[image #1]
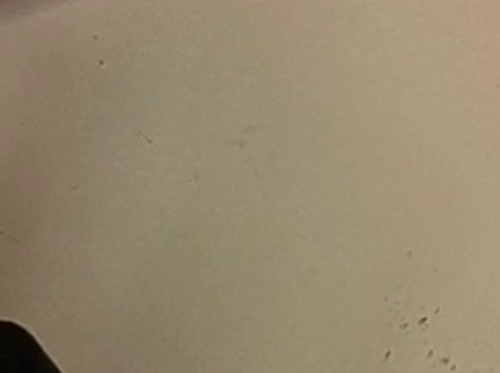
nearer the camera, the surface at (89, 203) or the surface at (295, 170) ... The surface at (89, 203)
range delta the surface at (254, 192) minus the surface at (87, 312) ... 2.3 in
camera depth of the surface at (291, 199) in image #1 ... 12.4 in
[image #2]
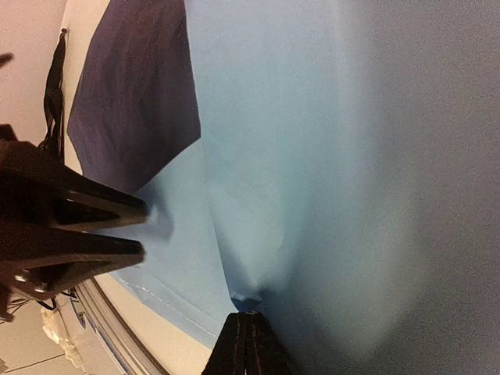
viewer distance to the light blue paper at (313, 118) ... 3.8 in
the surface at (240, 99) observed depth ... 4.6 in
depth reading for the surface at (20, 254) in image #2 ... 3.2 in
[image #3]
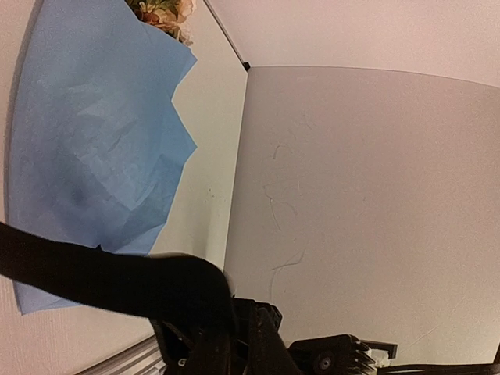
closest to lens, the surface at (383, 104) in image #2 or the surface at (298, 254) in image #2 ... The surface at (383, 104) in image #2
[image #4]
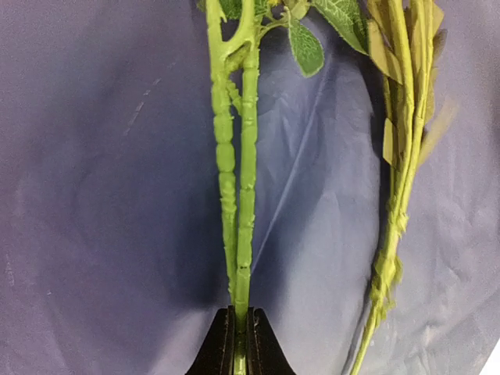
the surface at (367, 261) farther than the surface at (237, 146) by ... 0.8 in
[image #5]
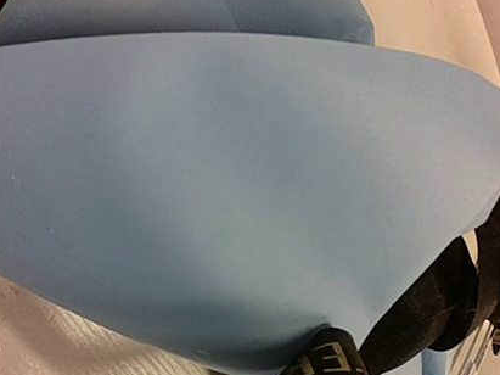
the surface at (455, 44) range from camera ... 15.5 in
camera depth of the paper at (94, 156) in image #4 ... 4.0 in
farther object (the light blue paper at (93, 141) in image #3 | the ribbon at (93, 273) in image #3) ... The light blue paper
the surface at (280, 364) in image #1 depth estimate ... 11.1 in
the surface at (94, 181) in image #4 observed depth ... 4.0 in
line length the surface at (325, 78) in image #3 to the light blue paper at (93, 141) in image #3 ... 29.3 in
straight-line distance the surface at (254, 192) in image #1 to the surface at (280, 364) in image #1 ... 3.1 in
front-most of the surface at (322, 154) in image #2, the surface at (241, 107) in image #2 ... The surface at (322, 154) in image #2
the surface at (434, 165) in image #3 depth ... 25.6 in
